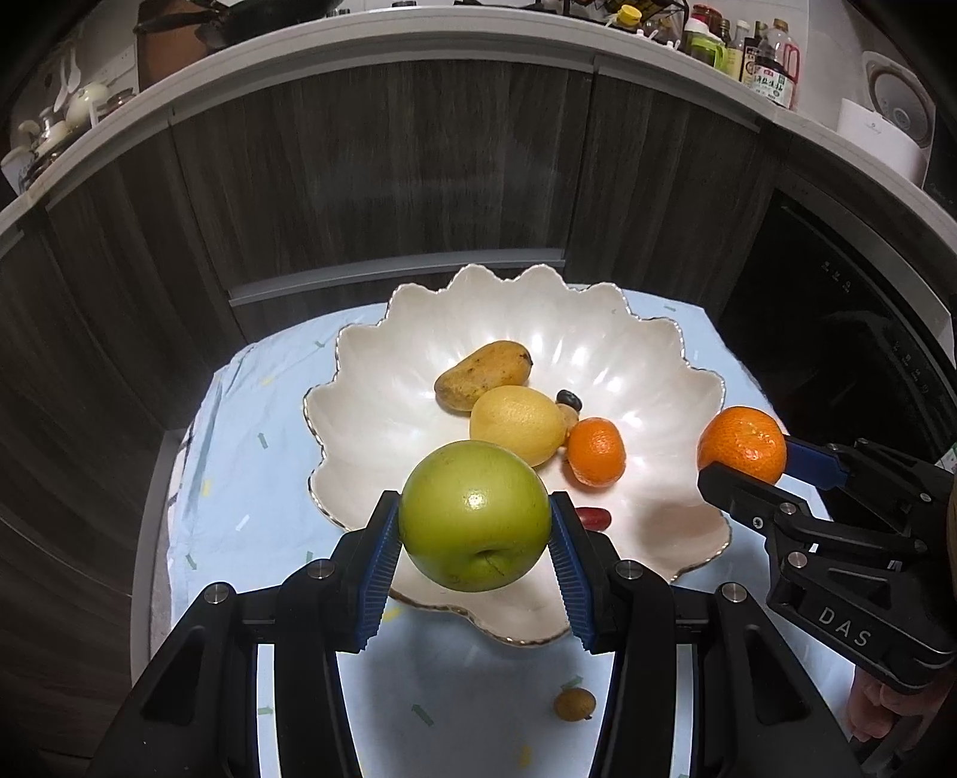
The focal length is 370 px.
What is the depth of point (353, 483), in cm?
20.4
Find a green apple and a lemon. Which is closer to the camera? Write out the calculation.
Green apple: pixel (473, 508), depth ≈ 9.3 cm
Lemon: pixel (520, 419), depth ≈ 22.0 cm
Comparison: 9.3 < 22.0
Closer: green apple
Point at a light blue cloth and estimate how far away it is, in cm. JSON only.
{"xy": [247, 525], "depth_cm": 21.5}
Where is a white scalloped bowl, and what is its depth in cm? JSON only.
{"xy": [377, 419], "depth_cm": 25.2}
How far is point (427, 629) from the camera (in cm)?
18.8
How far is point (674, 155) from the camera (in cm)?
42.4
